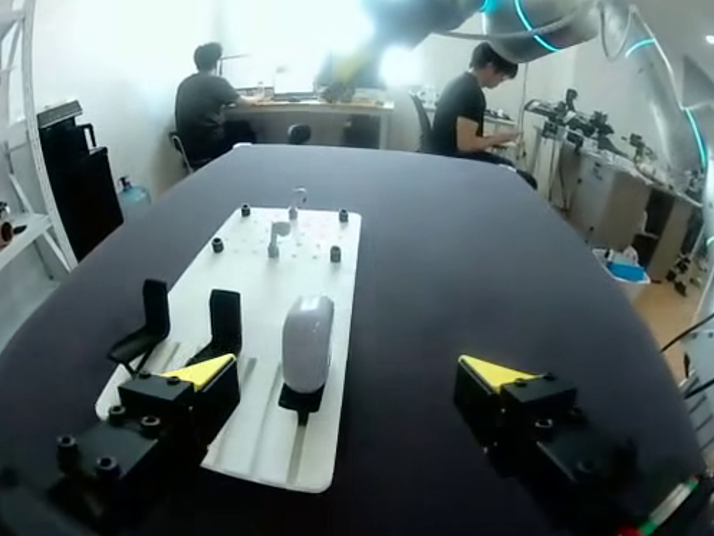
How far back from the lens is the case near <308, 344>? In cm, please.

13.7

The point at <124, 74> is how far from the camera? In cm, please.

126.6

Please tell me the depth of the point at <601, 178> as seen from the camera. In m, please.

1.256

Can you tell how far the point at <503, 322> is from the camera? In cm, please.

22.7

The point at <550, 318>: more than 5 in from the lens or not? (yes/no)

Yes.

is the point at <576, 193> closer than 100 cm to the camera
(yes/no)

No.

